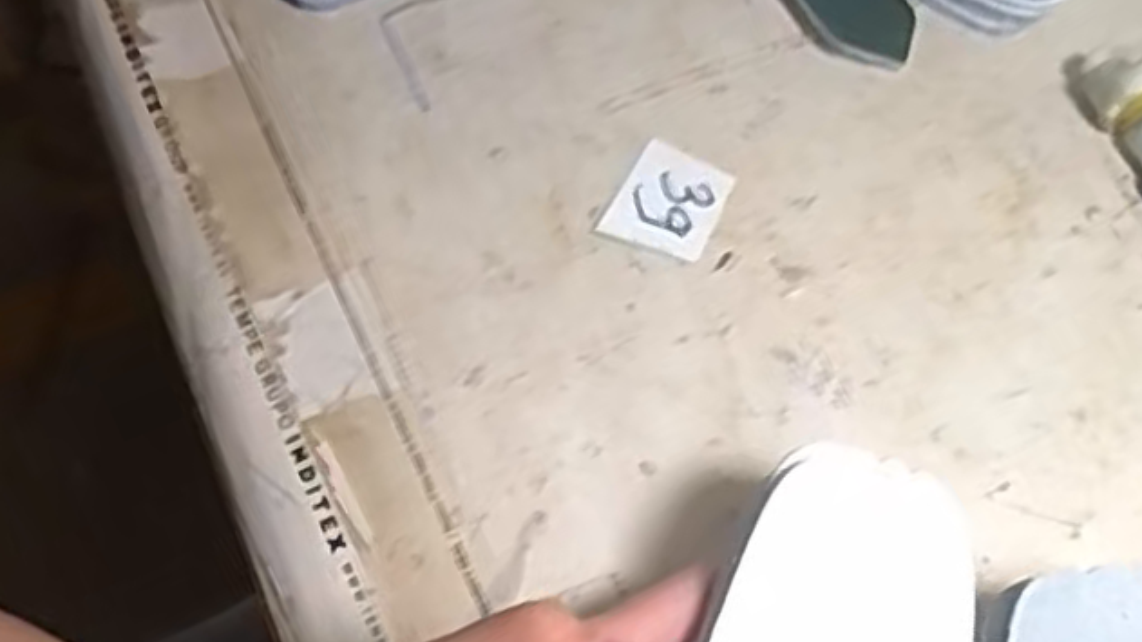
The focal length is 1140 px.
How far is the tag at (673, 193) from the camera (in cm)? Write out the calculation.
Opposite edges: (689, 154), (644, 249)
Actual span ≈ 3.4 cm
Span in pixels = √((689 − 644)² + (249 − 154)²) = 105 px
Depth = focal length × actual span / span in pixels = 1140 × 3.4 / 105 = 36.9 cm
